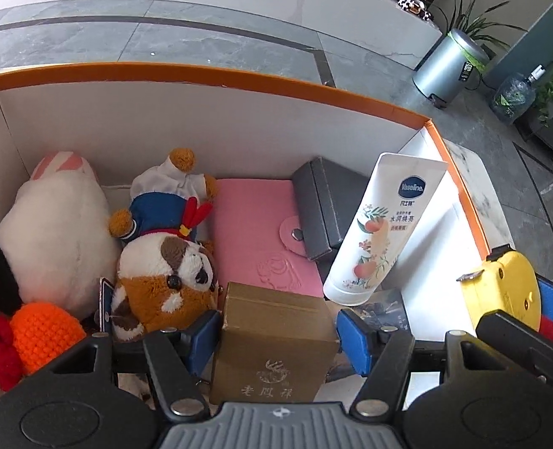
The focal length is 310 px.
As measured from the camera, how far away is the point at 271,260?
0.712ft

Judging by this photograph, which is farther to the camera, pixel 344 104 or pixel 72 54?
pixel 72 54

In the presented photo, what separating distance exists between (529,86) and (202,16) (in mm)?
2175

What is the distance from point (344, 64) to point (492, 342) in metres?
1.396

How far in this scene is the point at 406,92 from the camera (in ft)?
4.419

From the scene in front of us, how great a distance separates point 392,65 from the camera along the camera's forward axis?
144.2cm

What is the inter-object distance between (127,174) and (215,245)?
80mm

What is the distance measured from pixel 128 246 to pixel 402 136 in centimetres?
20.2

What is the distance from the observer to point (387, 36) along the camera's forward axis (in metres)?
1.348

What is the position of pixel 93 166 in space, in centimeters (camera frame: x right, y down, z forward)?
(-12.3, -4.0, 18.5)

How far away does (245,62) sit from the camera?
1014mm

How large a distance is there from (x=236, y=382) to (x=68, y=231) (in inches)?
4.23

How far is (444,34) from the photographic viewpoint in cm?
133.4

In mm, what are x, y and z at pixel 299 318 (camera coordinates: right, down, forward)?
(10, 42, 135)

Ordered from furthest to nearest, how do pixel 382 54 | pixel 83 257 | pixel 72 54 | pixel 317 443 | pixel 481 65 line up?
pixel 382 54, pixel 481 65, pixel 72 54, pixel 83 257, pixel 317 443

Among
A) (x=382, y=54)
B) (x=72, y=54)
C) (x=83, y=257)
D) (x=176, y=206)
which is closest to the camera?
(x=83, y=257)

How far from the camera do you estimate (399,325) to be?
0.221 metres

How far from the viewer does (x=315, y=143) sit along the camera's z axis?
21.6 cm

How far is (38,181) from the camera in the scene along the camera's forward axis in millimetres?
136

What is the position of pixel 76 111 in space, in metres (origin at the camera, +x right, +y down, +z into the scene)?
(-0.114, -0.066, 0.146)

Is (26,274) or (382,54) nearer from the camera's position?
(26,274)

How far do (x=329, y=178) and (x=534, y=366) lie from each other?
180 millimetres

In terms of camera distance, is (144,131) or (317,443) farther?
(144,131)
